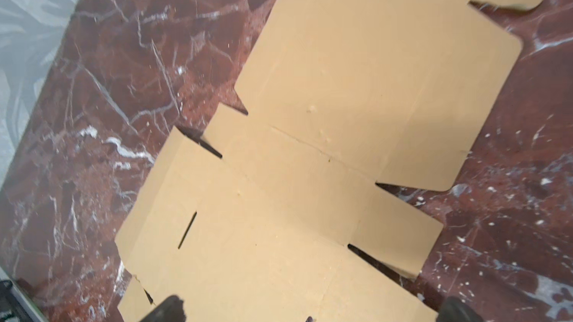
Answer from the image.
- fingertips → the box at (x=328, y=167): 13.8 centimetres.
